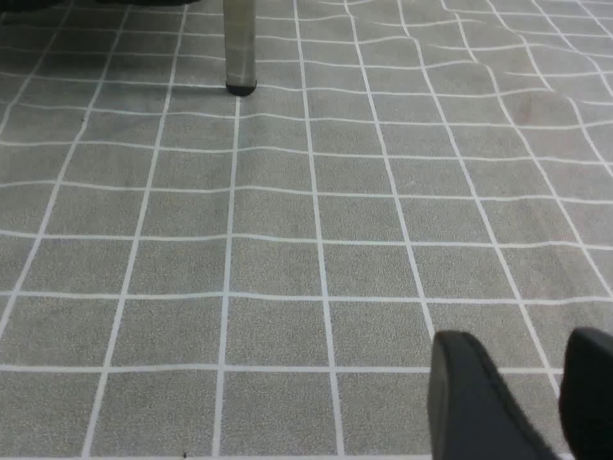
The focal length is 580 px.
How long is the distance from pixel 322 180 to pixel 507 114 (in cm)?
15.6

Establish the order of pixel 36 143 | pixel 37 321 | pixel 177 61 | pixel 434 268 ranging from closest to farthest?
pixel 37 321, pixel 434 268, pixel 36 143, pixel 177 61

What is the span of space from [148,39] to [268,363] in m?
0.303

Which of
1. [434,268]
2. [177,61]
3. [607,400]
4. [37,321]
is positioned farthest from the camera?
[177,61]

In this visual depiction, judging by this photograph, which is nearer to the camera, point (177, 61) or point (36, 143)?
point (36, 143)

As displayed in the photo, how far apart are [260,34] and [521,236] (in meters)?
0.266

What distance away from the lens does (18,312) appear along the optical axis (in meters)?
0.257

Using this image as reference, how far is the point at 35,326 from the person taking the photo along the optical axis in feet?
0.827

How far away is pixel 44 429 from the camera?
21.9 centimetres

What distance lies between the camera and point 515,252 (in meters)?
0.310

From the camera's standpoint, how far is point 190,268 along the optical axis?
28.3 centimetres

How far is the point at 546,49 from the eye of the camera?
0.483m

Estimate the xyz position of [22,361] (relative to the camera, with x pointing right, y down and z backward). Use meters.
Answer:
(-0.119, 0.055, -0.239)

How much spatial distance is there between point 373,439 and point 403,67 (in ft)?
0.994

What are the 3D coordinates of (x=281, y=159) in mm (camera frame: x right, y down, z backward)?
(-15, -43, -352)

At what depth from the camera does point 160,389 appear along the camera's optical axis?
0.235 metres

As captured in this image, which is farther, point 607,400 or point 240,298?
point 240,298

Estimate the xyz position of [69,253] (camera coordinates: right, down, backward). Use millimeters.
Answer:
(-117, 12, -284)

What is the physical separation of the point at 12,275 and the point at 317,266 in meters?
0.146

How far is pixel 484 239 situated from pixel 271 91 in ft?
0.596

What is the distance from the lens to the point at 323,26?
19.06 inches

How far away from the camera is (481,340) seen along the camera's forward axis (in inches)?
10.48

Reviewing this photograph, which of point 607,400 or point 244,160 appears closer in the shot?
point 607,400
